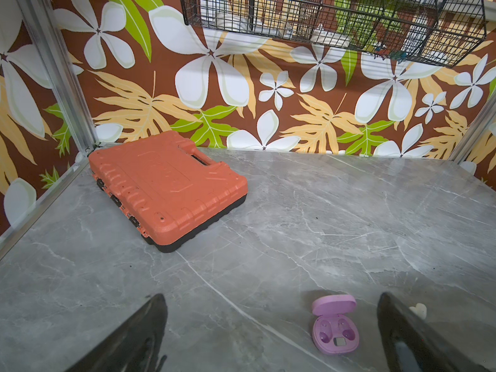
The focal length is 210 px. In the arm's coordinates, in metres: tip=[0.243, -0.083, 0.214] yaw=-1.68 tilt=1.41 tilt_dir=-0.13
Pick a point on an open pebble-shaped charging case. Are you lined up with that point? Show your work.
Open pebble-shaped charging case: pixel (334, 329)
Where the gripper would land if lowered vertically: below the picture
Error right in the picture ≈ 0.113 m
Error up in the picture ≈ 0.072 m
Picture right, in the arm's axes = (cos(yaw), sin(yaw)) = (cos(-1.68), sin(-1.68)) = (-0.109, -0.994)
Picture up, in the arm's axes = (-sin(yaw), cos(yaw)) = (0.994, -0.109)
Move = error right * picture right + error up * picture up = 0.113 * (-0.109, -0.994) + 0.072 * (0.994, -0.109) = (0.059, -0.120) m
New position = tip + move = (0.243, -0.083) + (0.059, -0.120) = (0.302, -0.203) m
Length of the move = sqrt(0.059^2 + (-0.120)^2) = 0.134 m
Lined up (within 0.02 m)? 0.134 >= 0.02, so no
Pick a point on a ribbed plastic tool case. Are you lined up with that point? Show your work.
Ribbed plastic tool case: pixel (166, 192)
Where the gripper would land if lowered vertically: below the picture
Error right in the picture ≈ -0.154 m
Error up in the picture ≈ 0.242 m
Picture right, in the arm's axes = (cos(yaw), sin(yaw)) = (cos(-1.68), sin(-1.68)) = (-0.109, -0.994)
Picture up, in the arm's axes = (-sin(yaw), cos(yaw)) = (0.994, -0.109)
Move = error right * picture right + error up * picture up = -0.154 * (-0.109, -0.994) + 0.242 * (0.994, -0.109) = (0.257, 0.127) m
New position = tip + move = (0.243, -0.083) + (0.257, 0.127) = (0.500, 0.044) m
Length of the move = sqrt(0.257^2 + 0.127^2) = 0.287 m
Lined up (within 0.02 m)? 0.287 >= 0.02, so no
